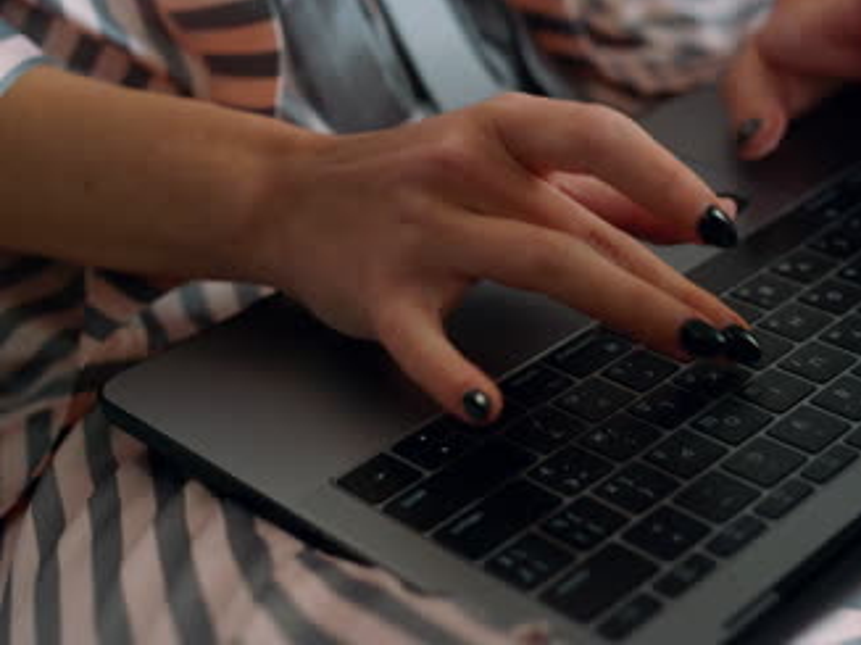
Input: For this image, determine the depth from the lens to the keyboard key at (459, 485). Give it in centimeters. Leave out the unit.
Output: 51.6
